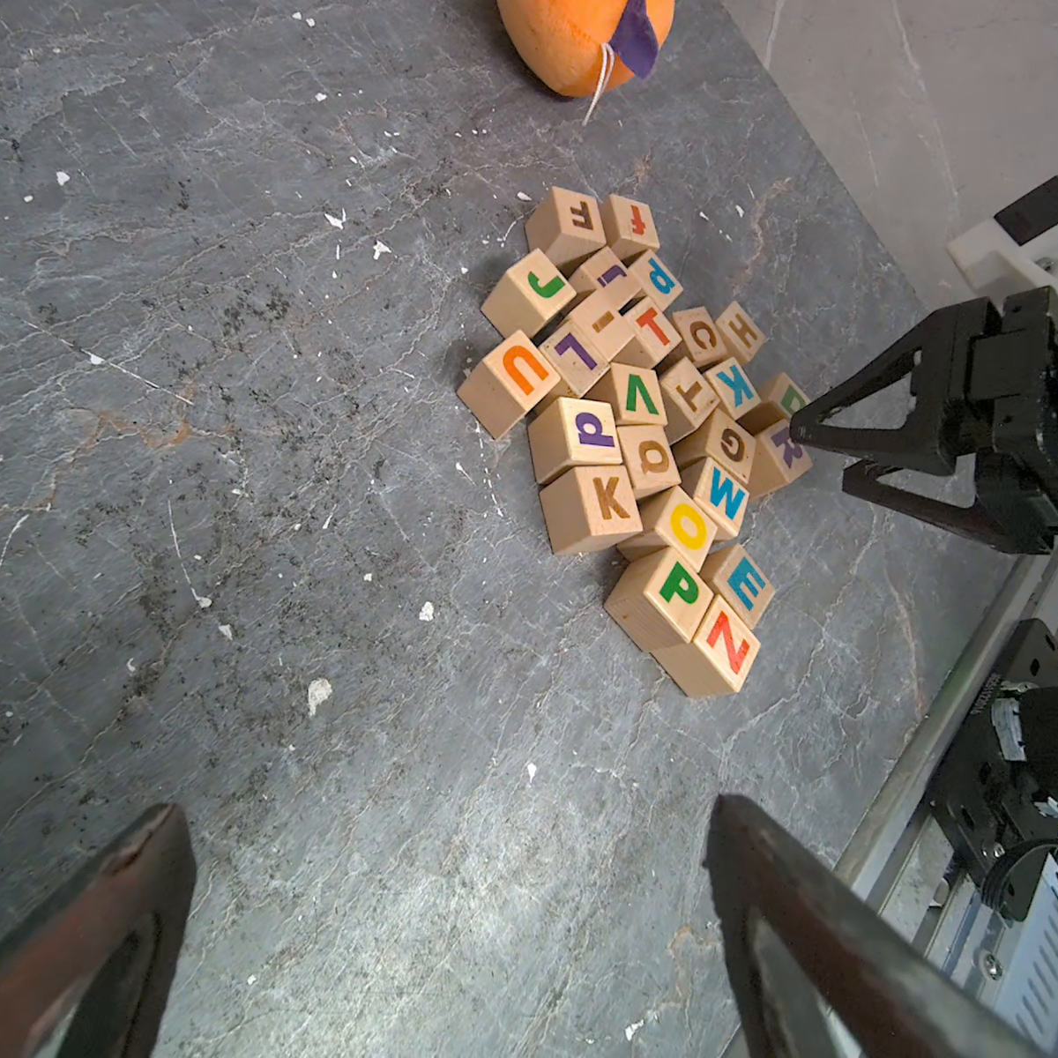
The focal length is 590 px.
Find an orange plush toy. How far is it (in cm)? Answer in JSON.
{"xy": [588, 46], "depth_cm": 34.4}
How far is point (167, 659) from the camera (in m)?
0.196
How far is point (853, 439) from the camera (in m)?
0.273
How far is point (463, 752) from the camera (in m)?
0.227
